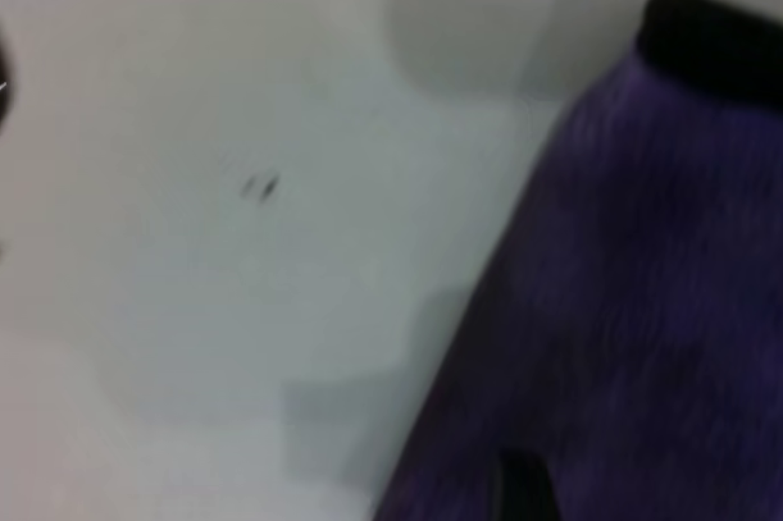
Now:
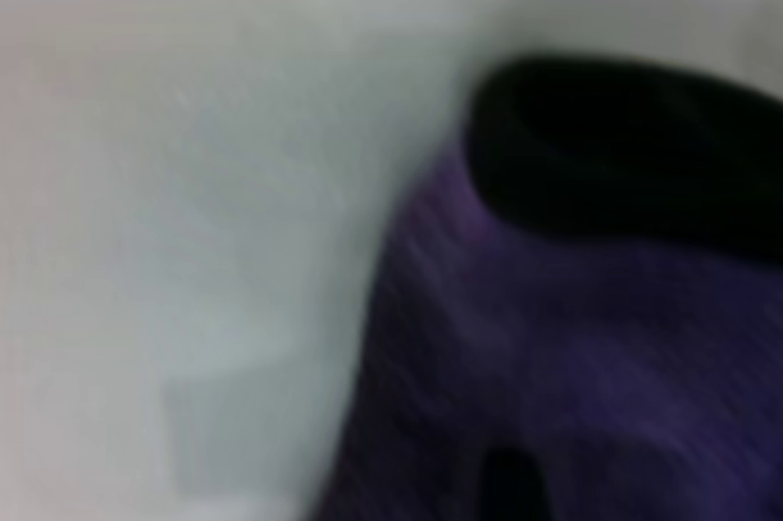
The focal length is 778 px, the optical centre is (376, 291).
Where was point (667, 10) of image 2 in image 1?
out of view
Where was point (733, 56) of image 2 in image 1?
out of view
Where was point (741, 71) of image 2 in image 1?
out of view
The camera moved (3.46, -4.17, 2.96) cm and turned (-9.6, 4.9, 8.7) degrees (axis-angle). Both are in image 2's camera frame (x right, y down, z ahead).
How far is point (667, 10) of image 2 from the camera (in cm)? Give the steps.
In image 1: out of view, so can't triangulate
Depth ≈ 11.3 cm
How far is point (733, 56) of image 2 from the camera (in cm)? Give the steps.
In image 1: out of view, so can't triangulate
Depth ≈ 11.7 cm
